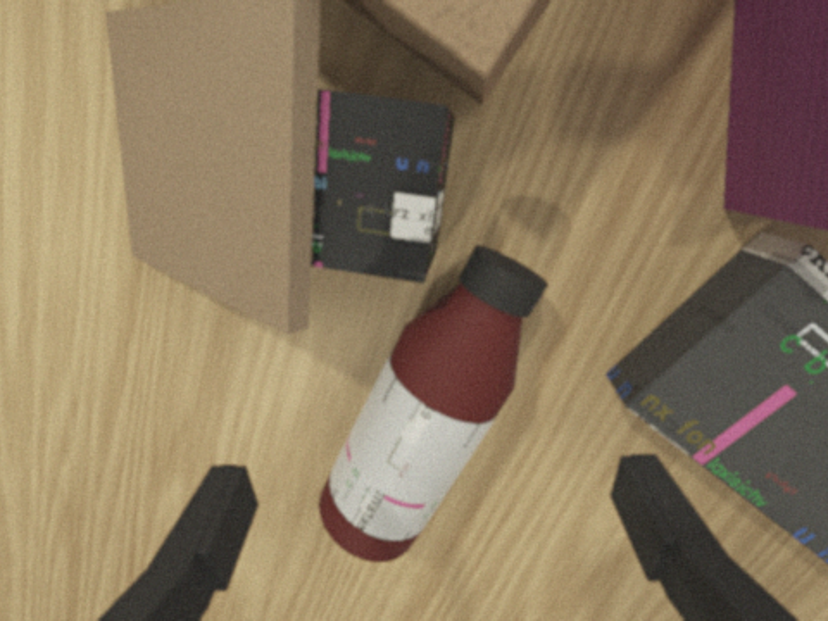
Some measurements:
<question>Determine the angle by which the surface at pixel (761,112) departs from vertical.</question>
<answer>~0°</answer>
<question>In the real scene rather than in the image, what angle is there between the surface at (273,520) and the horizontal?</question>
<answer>~0°</answer>
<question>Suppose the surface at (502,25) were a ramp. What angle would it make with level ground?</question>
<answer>~1°</answer>
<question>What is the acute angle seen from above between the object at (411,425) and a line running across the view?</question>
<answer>~65°</answer>
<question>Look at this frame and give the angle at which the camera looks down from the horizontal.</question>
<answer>~69°</answer>
